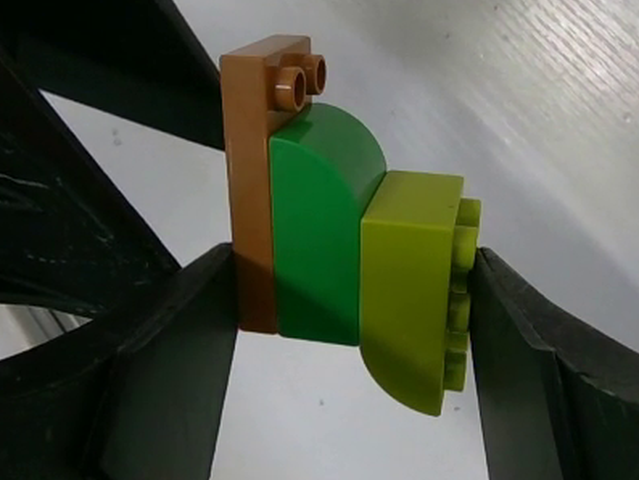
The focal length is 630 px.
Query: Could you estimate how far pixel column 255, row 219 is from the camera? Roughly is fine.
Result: About 14 cm.
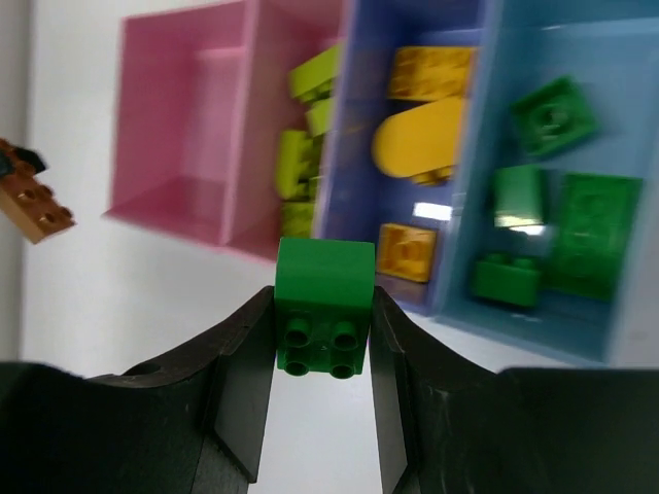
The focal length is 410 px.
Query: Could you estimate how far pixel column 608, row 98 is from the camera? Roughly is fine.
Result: About 21 cm.
